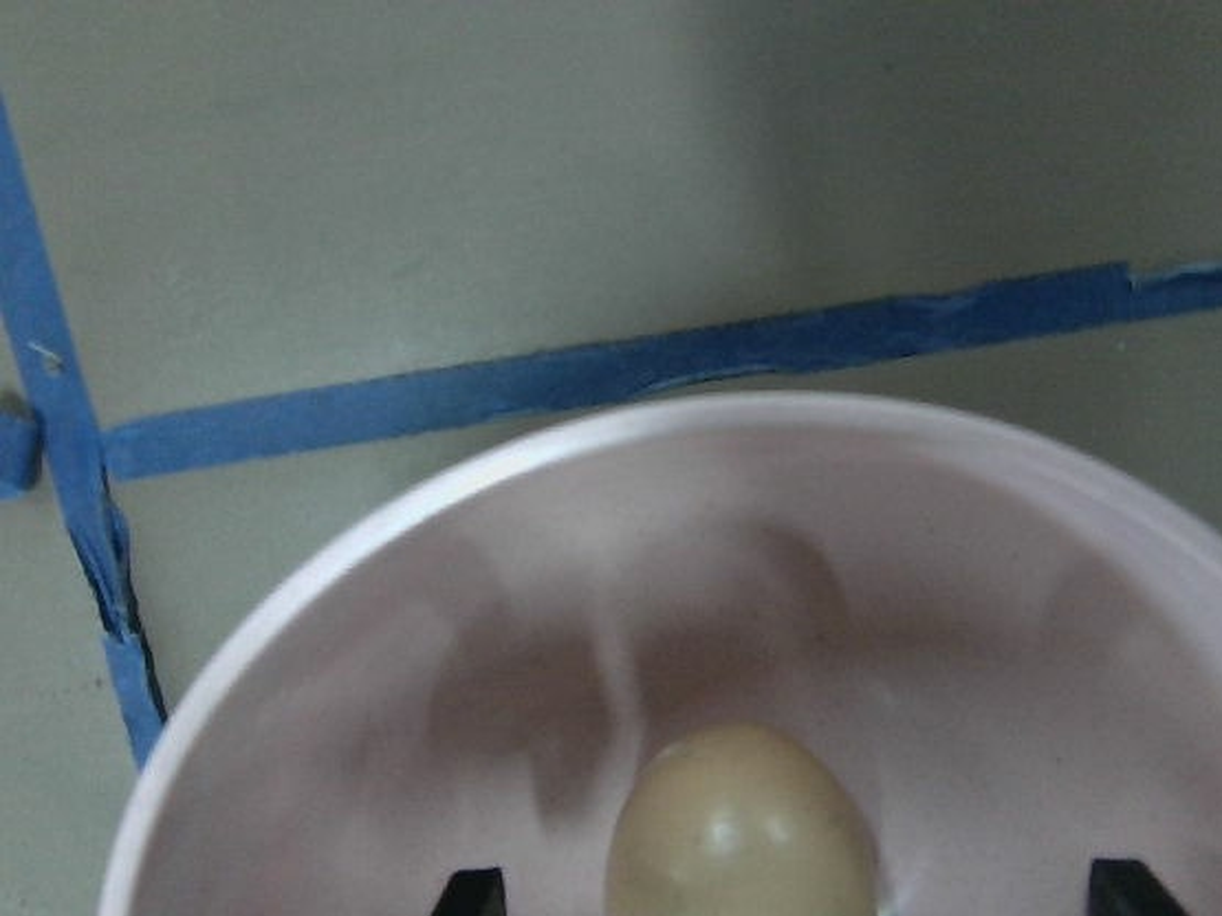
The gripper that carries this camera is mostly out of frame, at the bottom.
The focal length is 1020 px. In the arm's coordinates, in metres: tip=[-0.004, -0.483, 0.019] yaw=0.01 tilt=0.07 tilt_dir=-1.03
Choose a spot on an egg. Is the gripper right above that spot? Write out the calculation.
Egg: at (740, 859)
Spot straight below the gripper: (789, 898)
Gap right in the image ≈ -0.008 m
Gap up in the image ≈ 0.013 m
Image right, in the arm's axes = (cos(yaw), sin(yaw)) = (cos(0.01), sin(0.01)) = (1.000, 0.010)
Image up, in the arm's axes = (-sin(yaw), cos(yaw)) = (-0.010, 1.000)
Move = gap right × image right + gap up × image up = -0.008 × (1.000, 0.010) + 0.013 × (-0.010, 1.000) = (-0.008, 0.013) m
New position = tip + move = (-0.004, -0.483) + (-0.008, 0.013) = (-0.012, -0.470) m
Distance to move = √((-0.008)² + 0.013²) = 0.015 m
Lined up (within 0.02 m)? 0.015 < 0.02, so yes
